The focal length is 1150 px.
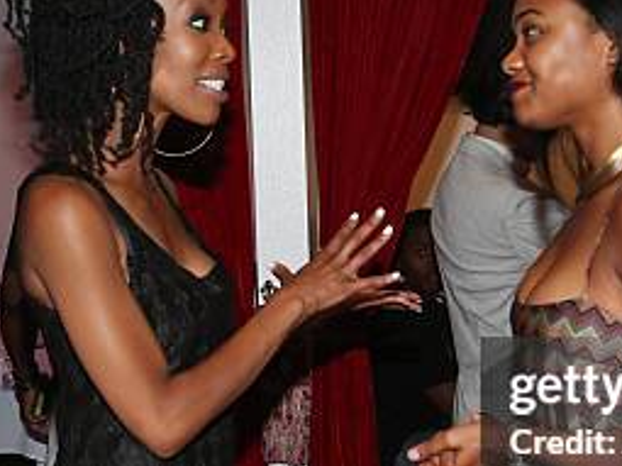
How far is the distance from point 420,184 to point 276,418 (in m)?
3.39

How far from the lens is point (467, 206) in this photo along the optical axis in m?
2.94

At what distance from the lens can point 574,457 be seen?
1.54 meters

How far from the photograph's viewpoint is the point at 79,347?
5.10 ft

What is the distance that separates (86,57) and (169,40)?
0.44 ft

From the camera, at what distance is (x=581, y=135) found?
1675mm

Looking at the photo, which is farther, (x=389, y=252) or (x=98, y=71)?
(x=389, y=252)

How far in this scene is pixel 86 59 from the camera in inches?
65.9

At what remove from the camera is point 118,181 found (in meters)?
1.71

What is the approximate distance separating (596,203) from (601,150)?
93mm

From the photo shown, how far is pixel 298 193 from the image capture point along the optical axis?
311 centimetres

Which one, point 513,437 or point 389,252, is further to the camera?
point 389,252

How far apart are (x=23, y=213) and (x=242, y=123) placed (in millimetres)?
1495

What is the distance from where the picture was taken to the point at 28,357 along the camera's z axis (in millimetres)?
3246

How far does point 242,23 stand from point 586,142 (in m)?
1.60

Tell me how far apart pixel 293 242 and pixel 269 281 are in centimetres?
13

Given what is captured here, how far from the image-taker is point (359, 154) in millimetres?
3034

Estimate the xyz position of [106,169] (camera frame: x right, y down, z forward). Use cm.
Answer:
(-30, -9, 170)

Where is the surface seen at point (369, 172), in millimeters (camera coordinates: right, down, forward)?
(156, -162, 3035)

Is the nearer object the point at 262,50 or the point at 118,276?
the point at 118,276

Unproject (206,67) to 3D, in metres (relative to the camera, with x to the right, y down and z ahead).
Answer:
(-0.16, -0.25, 1.76)
